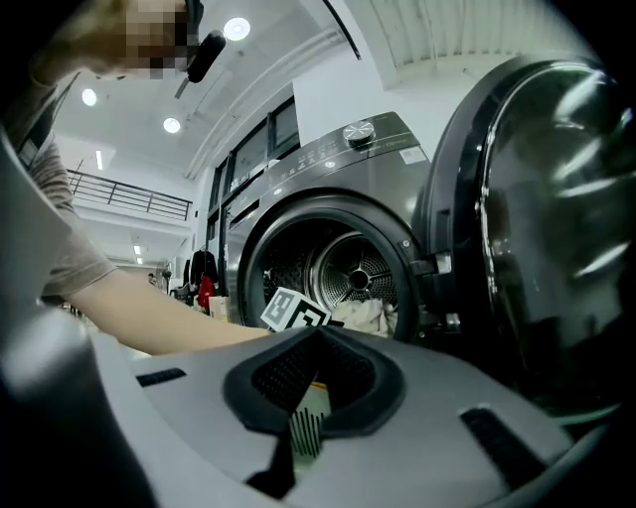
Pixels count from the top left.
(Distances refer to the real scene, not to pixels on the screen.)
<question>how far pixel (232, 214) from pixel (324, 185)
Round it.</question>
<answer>about 37 cm</answer>
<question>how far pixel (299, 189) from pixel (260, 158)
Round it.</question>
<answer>about 325 cm</answer>
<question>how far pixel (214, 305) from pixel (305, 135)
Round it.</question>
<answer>about 208 cm</answer>
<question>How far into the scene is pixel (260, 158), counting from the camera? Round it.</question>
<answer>about 273 cm</answer>
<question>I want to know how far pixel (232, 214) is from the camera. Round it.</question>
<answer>about 47 cm</answer>
